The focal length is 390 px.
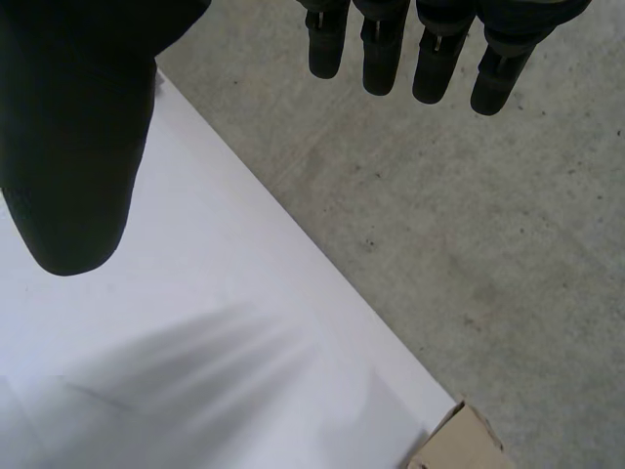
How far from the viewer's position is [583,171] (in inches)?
21.78

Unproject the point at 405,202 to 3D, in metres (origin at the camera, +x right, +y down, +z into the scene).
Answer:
(0.163, -0.048, 0.651)

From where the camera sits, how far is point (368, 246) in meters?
0.676

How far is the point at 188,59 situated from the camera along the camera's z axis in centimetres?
81.5

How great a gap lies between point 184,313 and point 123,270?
0.058 m

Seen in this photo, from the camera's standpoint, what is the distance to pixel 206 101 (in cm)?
80.0

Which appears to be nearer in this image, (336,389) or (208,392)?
(208,392)

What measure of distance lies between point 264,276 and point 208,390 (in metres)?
0.198

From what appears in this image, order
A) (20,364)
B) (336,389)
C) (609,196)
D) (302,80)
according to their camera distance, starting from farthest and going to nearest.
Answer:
(302,80)
(609,196)
(336,389)
(20,364)

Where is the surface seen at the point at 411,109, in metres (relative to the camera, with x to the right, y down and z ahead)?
(0.172, -0.203, 0.643)

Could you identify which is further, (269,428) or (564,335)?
(564,335)

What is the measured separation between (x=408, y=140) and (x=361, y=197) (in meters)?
0.125

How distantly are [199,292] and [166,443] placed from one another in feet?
0.474

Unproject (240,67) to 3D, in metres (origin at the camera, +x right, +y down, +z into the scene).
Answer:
(-0.137, -0.327, 0.767)

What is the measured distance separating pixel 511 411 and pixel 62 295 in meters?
0.637

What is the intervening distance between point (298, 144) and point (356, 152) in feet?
0.379

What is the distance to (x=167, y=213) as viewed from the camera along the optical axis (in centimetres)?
41.0

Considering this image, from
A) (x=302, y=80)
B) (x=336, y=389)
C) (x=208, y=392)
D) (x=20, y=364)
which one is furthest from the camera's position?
(x=302, y=80)

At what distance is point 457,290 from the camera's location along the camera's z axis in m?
0.622

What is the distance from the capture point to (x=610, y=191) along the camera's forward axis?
0.542 m

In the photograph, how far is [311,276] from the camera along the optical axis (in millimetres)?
572

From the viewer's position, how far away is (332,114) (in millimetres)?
696

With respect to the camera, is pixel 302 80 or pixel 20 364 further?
pixel 302 80
